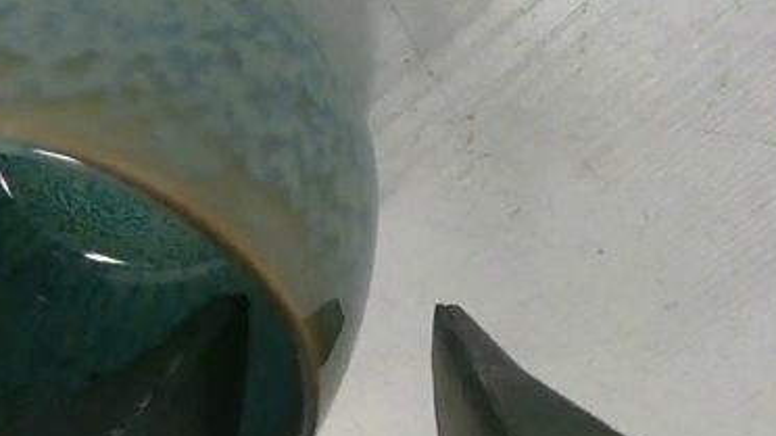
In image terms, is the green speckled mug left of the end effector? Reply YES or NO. YES
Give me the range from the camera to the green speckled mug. Maybe 4 inches.
